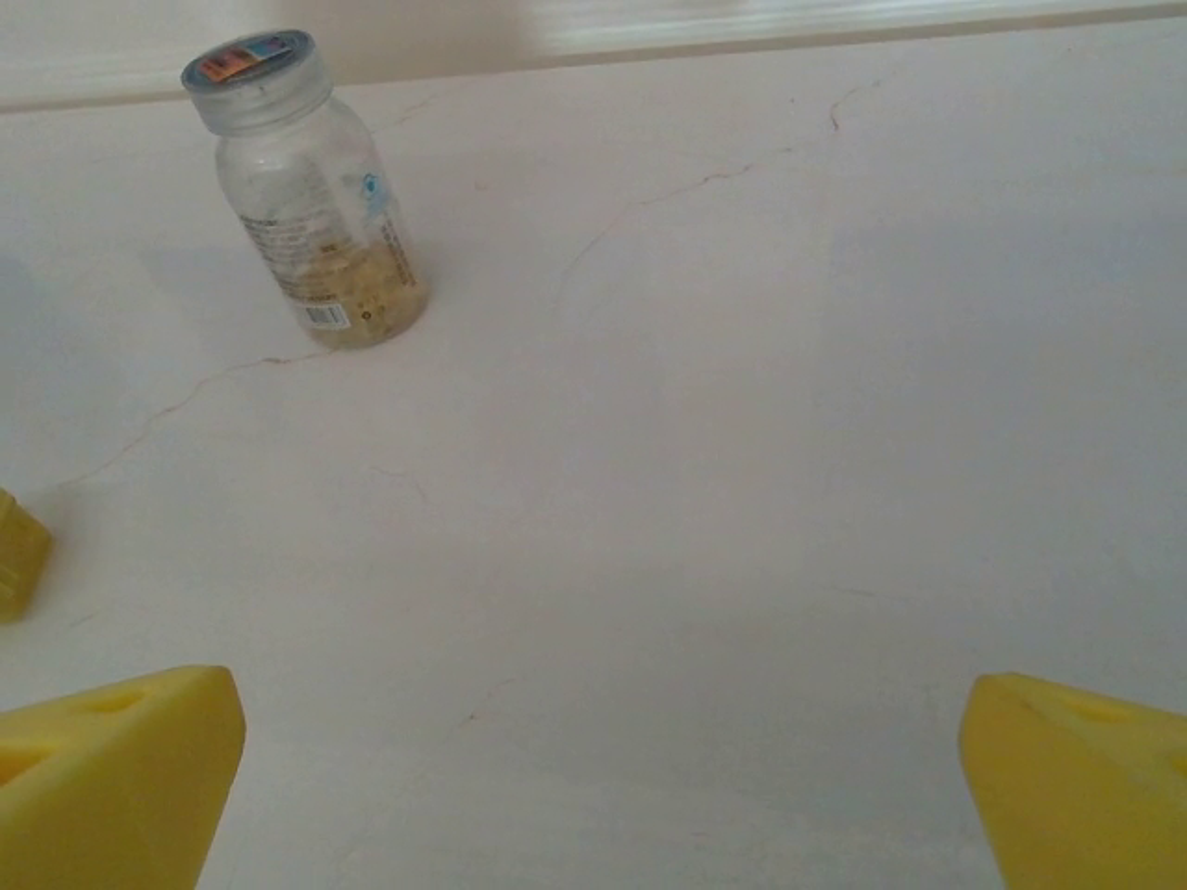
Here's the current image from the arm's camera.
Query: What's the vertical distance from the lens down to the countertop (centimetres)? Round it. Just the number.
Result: 17
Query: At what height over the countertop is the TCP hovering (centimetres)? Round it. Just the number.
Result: 8
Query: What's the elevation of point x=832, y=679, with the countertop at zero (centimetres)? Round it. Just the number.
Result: 0
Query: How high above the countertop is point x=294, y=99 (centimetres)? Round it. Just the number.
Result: 8
